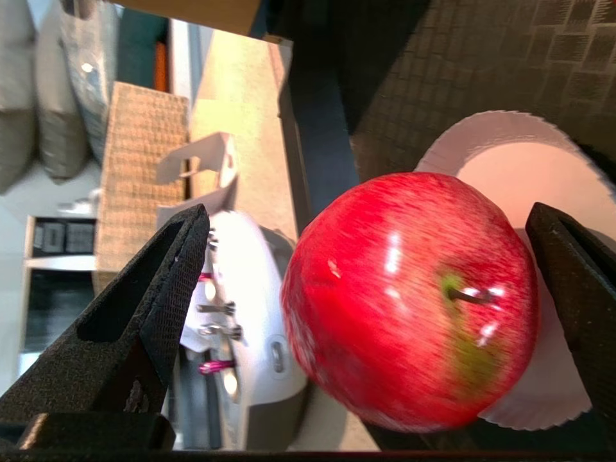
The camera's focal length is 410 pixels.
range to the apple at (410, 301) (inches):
3.8
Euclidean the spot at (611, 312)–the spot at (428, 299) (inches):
1.4
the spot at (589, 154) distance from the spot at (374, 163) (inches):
4.6
